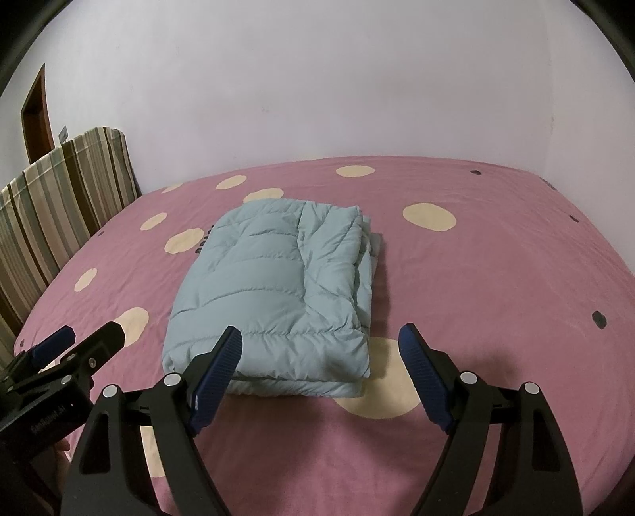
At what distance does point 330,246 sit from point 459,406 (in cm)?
23.4

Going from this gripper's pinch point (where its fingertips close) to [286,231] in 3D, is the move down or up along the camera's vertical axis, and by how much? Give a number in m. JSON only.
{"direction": "up", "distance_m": 0.080}

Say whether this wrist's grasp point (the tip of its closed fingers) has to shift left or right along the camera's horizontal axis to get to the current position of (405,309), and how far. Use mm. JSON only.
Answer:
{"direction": "right", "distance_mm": 107}

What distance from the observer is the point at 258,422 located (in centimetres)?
19.1

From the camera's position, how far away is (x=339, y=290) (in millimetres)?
233

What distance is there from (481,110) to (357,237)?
2.550 ft

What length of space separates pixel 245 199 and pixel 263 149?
32.6 cm

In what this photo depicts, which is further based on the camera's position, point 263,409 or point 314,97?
point 314,97

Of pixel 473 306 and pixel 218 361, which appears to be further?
pixel 473 306

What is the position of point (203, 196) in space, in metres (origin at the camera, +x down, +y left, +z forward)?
(-0.214, 0.374, 0.666)

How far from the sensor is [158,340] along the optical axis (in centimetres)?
27.8

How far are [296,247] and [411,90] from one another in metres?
0.70

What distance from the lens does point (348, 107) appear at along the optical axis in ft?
2.17

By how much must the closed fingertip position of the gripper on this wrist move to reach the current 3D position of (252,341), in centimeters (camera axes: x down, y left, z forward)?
(2.9, 6.0, 5.9)

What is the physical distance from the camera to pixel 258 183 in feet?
2.20

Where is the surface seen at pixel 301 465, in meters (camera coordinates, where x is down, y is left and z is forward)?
(0.177, 0.018, 0.156)

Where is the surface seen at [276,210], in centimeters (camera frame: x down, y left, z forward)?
(-8.1, 7.1, 35.2)

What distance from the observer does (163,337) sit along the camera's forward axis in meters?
0.28

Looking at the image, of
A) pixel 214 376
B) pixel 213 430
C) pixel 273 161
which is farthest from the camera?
pixel 273 161

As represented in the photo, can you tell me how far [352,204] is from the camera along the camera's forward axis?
0.51 m

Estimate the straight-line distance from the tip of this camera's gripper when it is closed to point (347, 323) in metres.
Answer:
0.07

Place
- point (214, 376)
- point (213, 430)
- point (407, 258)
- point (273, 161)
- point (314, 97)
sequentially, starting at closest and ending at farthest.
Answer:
point (214, 376) → point (213, 430) → point (407, 258) → point (314, 97) → point (273, 161)

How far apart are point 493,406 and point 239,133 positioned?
3.140 feet

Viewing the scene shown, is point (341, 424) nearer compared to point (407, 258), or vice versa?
point (341, 424)

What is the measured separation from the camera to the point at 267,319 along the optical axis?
0.20 meters

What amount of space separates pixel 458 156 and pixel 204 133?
0.97 m

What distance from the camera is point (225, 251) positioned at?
302mm
